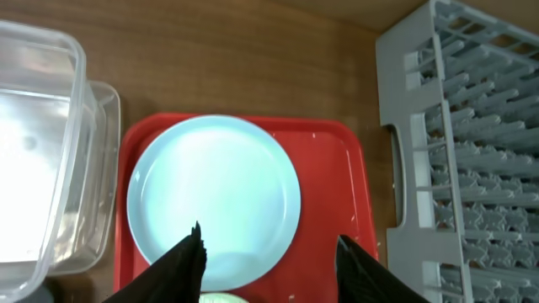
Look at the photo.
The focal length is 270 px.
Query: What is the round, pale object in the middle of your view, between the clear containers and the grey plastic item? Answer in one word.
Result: Plate
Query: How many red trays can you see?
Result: I can see one red tray.
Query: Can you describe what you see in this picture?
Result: A pale blue plate sits on a red tray on a wooden surface, with clear plastic containers on the left, a grey plastic rack on the right, and my dark gripper fingers at the bottom.
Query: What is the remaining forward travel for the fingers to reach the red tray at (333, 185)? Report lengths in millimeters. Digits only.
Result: 238
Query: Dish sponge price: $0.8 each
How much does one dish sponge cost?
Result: $0.8 each
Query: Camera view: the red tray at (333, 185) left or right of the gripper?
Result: right
